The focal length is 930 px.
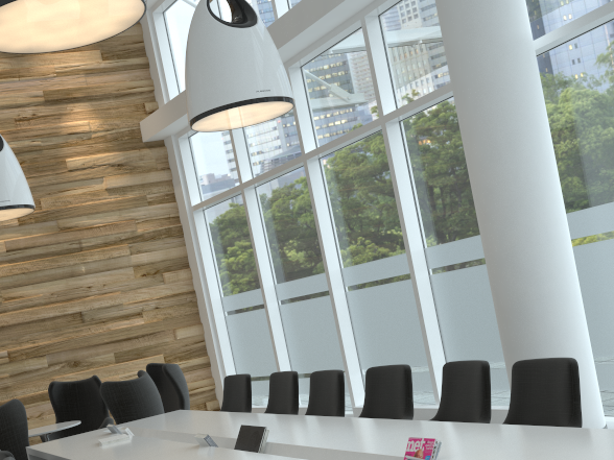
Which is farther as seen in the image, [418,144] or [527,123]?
[418,144]

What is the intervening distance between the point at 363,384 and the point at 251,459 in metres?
6.12

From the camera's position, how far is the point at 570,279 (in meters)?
7.32

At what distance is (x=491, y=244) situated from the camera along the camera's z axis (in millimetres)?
7441

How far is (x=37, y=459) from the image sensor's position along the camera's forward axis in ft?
25.7

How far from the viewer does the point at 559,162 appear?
26.3ft

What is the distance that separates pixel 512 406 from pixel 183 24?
9.65 m

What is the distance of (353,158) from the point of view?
34.6 ft

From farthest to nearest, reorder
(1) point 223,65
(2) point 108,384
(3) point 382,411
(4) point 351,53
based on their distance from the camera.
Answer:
1. (4) point 351,53
2. (2) point 108,384
3. (1) point 223,65
4. (3) point 382,411

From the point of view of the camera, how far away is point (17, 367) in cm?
1249

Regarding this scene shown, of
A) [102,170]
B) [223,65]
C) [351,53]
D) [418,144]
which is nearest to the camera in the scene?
[223,65]

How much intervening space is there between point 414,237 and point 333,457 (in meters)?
5.15

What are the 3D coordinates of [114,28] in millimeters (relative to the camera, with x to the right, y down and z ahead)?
(-987, -1025, 4826)

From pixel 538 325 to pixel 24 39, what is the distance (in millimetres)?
4413

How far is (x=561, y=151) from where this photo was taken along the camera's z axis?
26.2 feet

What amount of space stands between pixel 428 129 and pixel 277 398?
127 inches

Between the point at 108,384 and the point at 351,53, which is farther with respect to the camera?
the point at 351,53

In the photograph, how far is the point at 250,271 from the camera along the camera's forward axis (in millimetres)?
12869

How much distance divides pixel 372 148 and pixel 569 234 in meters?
3.21

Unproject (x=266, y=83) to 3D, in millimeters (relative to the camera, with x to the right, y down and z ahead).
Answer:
(-318, -1117, 7347)

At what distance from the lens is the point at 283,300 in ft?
40.2

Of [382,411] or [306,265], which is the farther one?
[306,265]

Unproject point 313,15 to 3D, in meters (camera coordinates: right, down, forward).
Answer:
(0.05, -2.18, 9.88)
